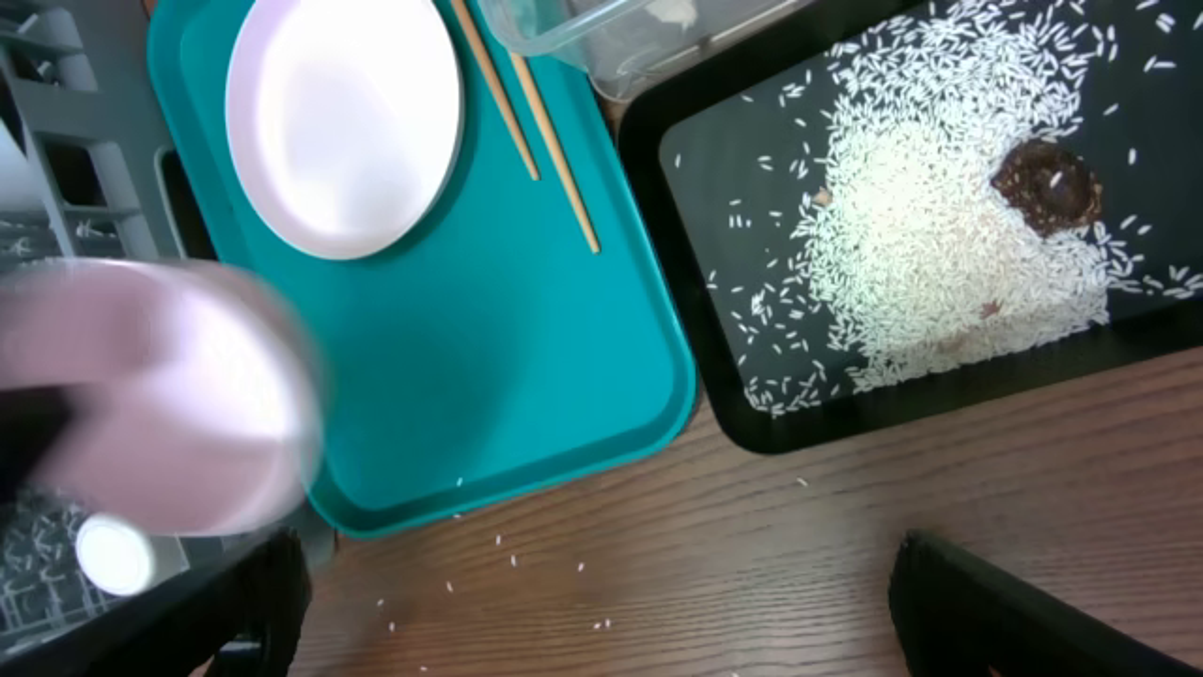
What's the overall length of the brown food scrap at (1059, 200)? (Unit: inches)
1.8
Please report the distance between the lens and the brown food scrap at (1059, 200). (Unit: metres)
0.266
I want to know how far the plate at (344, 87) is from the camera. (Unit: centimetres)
39.1
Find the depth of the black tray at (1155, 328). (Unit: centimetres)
25.7
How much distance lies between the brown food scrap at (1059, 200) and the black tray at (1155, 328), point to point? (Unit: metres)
0.066
